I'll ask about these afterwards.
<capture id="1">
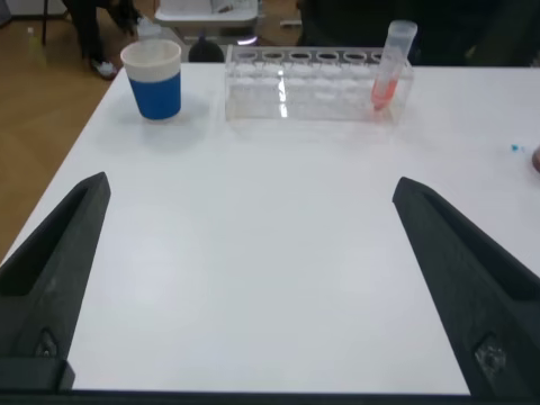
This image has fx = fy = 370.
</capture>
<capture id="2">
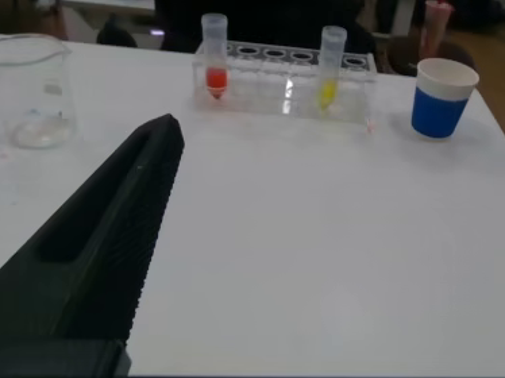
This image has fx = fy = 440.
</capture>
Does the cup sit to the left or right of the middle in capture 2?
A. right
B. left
A.
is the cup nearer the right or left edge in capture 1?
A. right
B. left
B.
